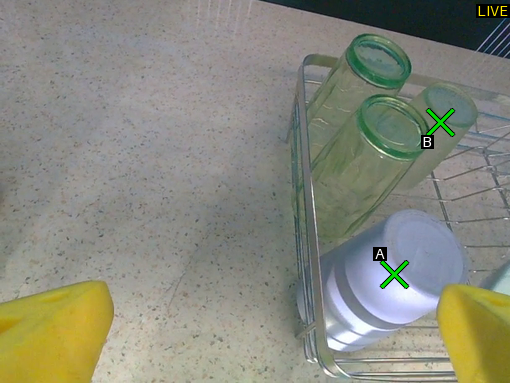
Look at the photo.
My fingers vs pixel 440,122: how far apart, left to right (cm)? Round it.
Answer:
right 16 centimeters
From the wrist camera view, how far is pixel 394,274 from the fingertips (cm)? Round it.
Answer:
13 centimeters
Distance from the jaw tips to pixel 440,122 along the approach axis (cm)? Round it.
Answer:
25 centimeters
